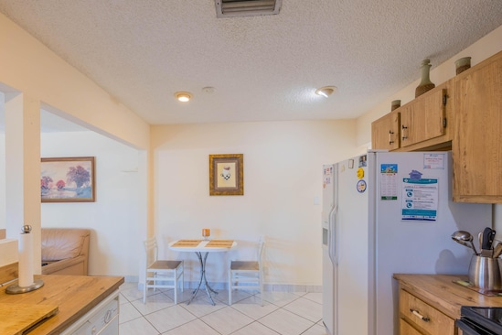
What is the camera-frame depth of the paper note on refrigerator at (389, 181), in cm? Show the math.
Edge pixels: (389, 163), (389, 200)
Real size across the view ≈ 24.4 cm
Apparent size = 200 − 163 = 37 px
Focal length ≈ 230 px
Distance from the camera = focal length × real size / apparent size = 230 × 24.4 / 37 = 151.7 cm
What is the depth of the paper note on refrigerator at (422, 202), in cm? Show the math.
Edge pixels: (420, 178), (420, 220)
Real size across the view ≈ 27.4 cm
Apparent size = 220 − 178 = 42 px
Distance from the camera = focal length × real size / apparent size = 230 × 27.4 / 42 = 150.0 cm
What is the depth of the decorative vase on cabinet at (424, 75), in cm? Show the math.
Edge pixels: (427, 58), (418, 97)
Real size across the view ≈ 29.7 cm
Apparent size = √((427 − 418)² + (97 − 58)²) = 40 px
Distance from the camera = focal length × real size / apparent size = 230 × 29.7 / 40 = 170.8 cm
